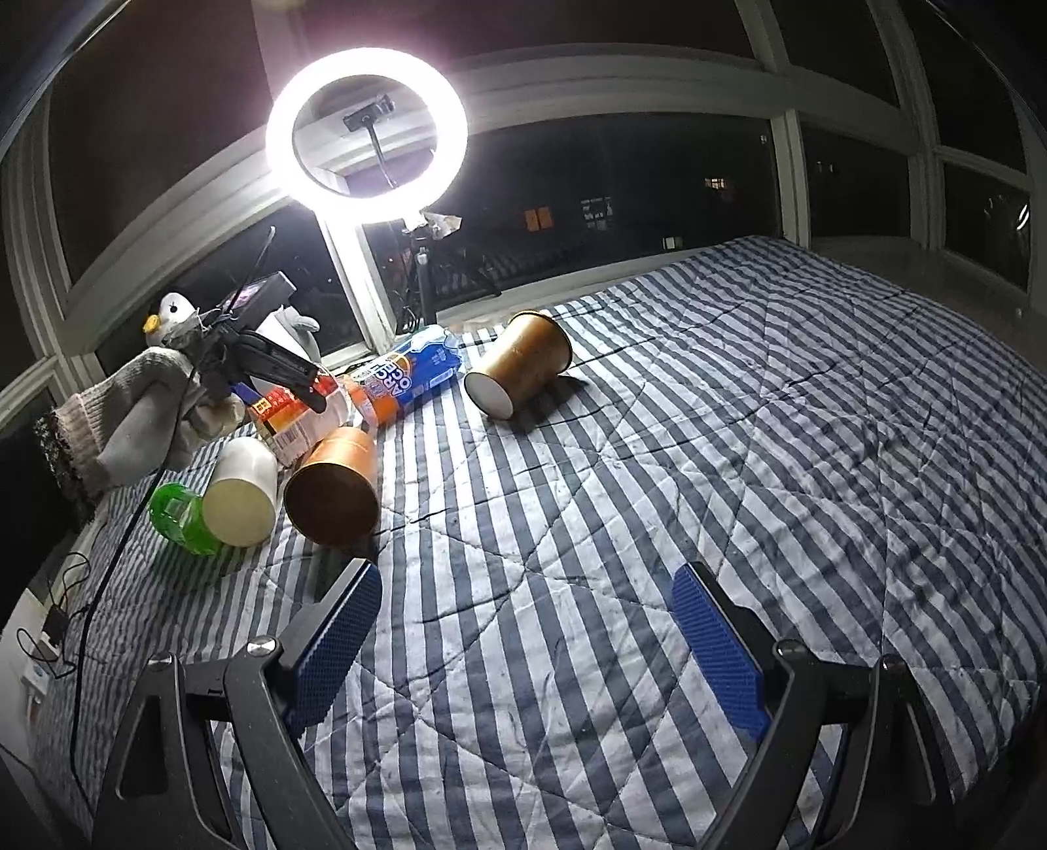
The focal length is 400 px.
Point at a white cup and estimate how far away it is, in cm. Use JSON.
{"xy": [241, 488], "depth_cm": 28.7}
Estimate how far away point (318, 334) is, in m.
0.650
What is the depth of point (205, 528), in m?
0.305
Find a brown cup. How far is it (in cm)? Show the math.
Pixel: (532, 352)
Opposite edges: (476, 405), (558, 324)
Size in the image = sqrt((558 - 476)^2 + (405 - 324)^2) = 115 px
True size: about 10.6 cm
Depth = focal length * true size / size in the image = 400 * 10.6 / 115 = 36.9 cm
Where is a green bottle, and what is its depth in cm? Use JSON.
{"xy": [183, 514], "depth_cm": 28.4}
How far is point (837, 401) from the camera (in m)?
0.265
